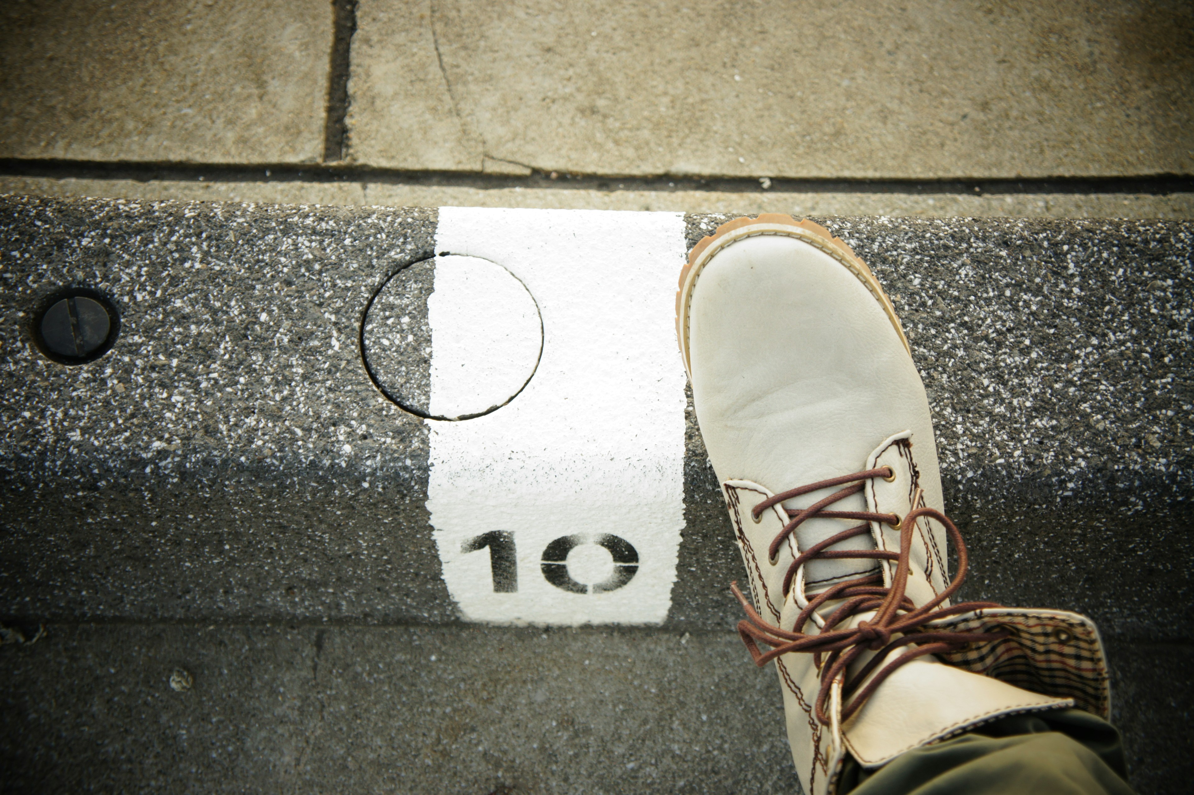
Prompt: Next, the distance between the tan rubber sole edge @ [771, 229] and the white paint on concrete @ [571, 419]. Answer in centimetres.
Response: roughly 14.3 centimetres

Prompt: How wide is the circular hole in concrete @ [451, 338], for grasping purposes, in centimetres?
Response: roughly 9.4 centimetres

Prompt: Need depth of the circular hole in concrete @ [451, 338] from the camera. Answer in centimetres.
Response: roughly 38.8 centimetres

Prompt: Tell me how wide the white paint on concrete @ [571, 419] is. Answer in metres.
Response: roughly 0.129 metres

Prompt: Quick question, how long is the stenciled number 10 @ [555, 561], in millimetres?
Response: roughly 94 millimetres

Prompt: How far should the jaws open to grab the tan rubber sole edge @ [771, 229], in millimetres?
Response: roughly 95 millimetres

